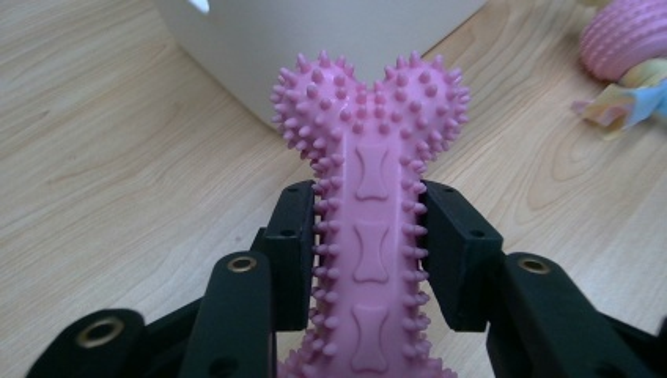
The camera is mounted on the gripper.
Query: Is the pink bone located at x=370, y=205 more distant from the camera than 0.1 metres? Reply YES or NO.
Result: NO
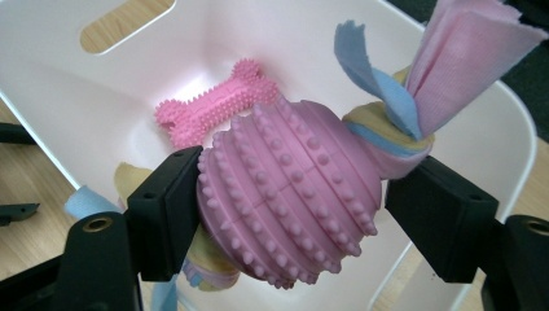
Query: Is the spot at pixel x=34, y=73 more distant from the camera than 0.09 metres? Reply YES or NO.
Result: YES
